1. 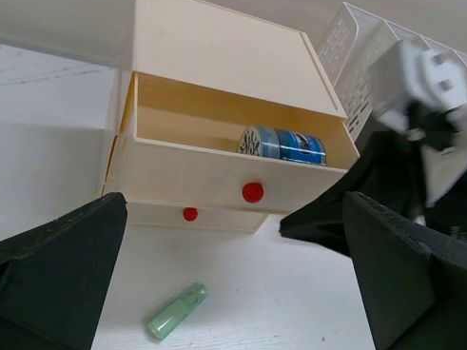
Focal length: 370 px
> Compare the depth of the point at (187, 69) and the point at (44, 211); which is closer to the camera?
The point at (187, 69)
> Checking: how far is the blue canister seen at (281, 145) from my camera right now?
Approximately 34.2 centimeters
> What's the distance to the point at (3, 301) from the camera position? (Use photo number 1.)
Approximately 8.0 centimeters
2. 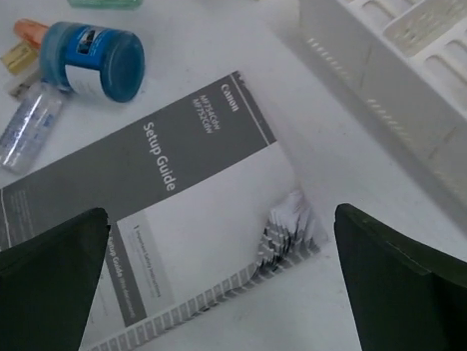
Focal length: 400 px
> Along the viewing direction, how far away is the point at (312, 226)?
Approximately 27.2 centimeters
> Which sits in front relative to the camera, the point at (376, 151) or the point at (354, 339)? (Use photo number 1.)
The point at (376, 151)
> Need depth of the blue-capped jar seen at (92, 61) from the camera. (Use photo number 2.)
Approximately 32.8 centimeters
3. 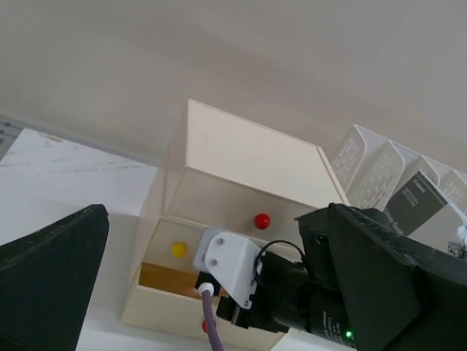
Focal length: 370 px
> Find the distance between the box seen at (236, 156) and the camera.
Approximately 45.2 centimeters
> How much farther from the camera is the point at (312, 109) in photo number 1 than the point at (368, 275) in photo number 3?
27.3 centimeters
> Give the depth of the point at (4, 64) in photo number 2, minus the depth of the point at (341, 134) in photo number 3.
-40.3 centimeters
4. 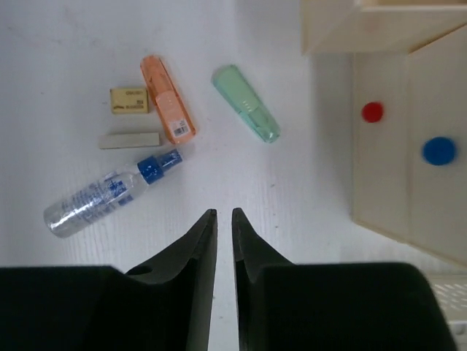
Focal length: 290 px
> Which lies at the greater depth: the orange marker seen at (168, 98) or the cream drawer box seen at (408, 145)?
The orange marker
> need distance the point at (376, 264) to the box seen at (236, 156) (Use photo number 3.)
Approximately 35.8 centimeters
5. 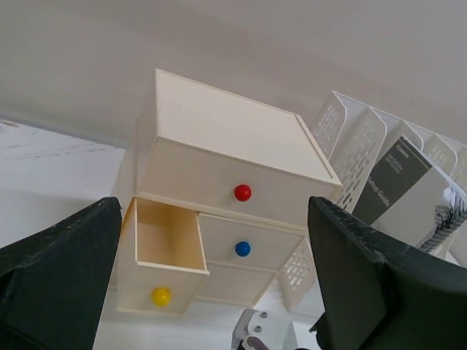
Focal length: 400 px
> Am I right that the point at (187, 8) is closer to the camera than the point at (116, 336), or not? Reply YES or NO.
NO
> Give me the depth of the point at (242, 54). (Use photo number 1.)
Approximately 39.6 centimeters
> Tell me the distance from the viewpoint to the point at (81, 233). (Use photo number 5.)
Approximately 11.2 centimeters
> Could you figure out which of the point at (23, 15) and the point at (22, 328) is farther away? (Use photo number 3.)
The point at (23, 15)
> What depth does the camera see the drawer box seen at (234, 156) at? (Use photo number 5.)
Approximately 41.5 centimeters
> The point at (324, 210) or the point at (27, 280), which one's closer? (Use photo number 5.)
The point at (27, 280)
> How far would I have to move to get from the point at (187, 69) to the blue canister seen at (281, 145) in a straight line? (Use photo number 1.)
Approximately 11.1 centimeters
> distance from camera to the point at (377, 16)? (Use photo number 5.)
Approximately 72.0 centimeters
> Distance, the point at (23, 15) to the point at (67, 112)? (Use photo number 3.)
Approximately 18.4 centimeters
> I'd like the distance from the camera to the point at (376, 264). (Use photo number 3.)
Approximately 9.8 centimeters
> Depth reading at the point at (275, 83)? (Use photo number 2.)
Approximately 36.2 centimeters
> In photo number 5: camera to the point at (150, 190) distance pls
Approximately 42.2 centimeters
